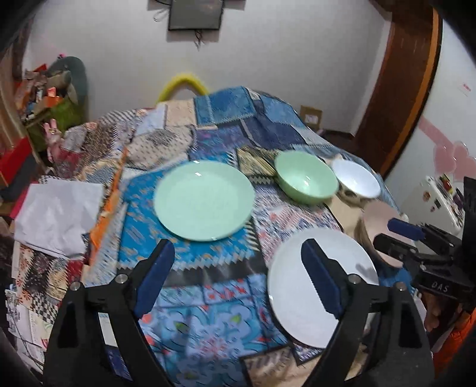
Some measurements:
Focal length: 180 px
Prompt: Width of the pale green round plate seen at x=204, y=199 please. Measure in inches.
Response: Approximately 7.3 in

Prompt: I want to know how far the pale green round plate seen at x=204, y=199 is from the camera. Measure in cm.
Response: Approximately 33.7 cm

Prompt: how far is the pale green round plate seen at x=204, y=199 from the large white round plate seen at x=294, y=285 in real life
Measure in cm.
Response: Approximately 21.6 cm

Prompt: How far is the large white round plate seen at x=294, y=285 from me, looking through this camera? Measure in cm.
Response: Approximately 22.4 cm

